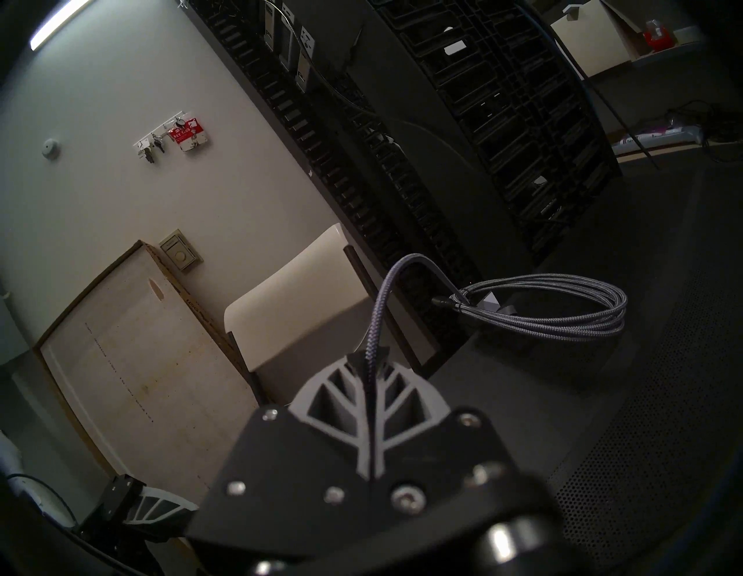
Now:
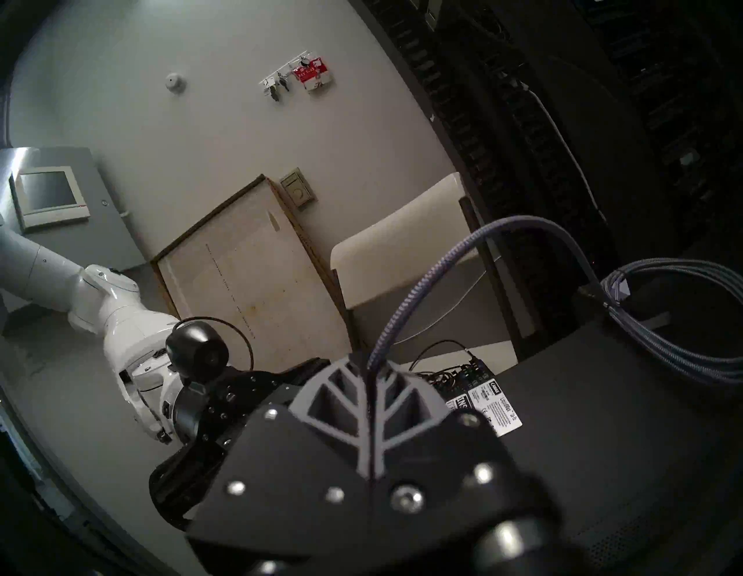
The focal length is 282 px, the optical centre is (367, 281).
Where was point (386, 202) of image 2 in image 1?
[276, 255]
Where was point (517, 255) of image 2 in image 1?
[405, 288]
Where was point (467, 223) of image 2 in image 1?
[354, 269]
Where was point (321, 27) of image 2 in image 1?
[196, 88]
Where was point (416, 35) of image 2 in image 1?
[289, 96]
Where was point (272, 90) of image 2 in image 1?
[146, 152]
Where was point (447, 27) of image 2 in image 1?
[316, 88]
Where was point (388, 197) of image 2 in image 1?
[278, 251]
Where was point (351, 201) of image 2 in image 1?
[239, 258]
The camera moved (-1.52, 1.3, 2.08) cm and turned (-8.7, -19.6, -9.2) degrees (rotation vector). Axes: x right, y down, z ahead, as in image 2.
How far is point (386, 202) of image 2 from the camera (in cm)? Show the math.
Same point in image 1: (276, 255)
Lens distortion: small
With the camera's turn undone = (276, 255) rotated by (8.7, 19.6, 9.2) degrees = (383, 206)
Shift in y = 206 - 202 = 4 px, too small to triangulate
Depth by eye ≈ 103.9 cm
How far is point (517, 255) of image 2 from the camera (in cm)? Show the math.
Same point in image 1: (405, 288)
Lens distortion: small
With the camera's turn undone = (405, 288) rotated by (8.7, 19.6, 9.2) degrees = (515, 258)
Shift in y = 258 - 255 = 3 px, too small to triangulate
Depth by eye ≈ 95.0 cm
